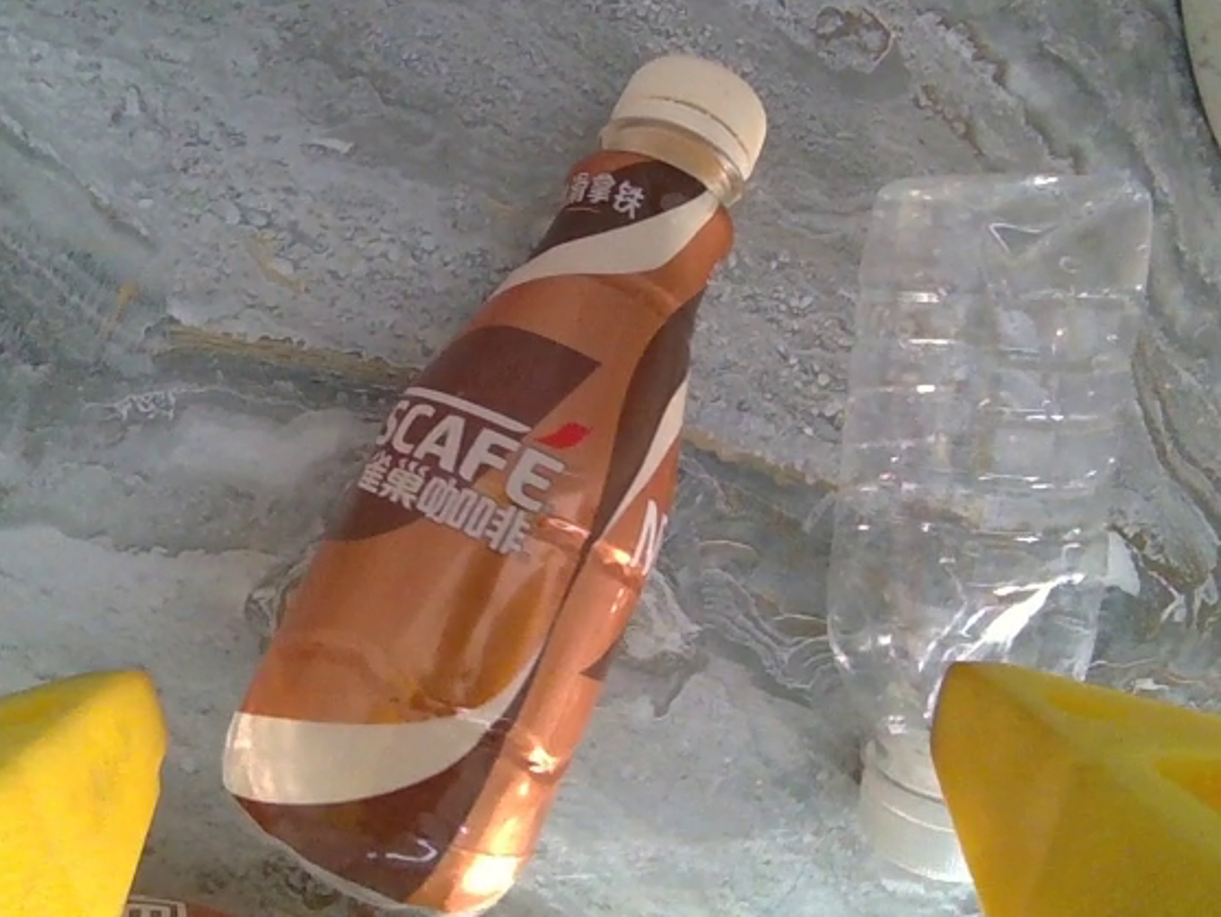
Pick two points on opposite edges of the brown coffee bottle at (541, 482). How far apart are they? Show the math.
Physical span ≈ 5.4 cm
Opposite edges: (394, 409), (660, 542)
Apparent span = √((660 − 394)² + (542 − 409)²) = 297 px
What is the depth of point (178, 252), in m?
0.181
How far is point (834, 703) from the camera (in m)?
0.218
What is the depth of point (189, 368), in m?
0.182
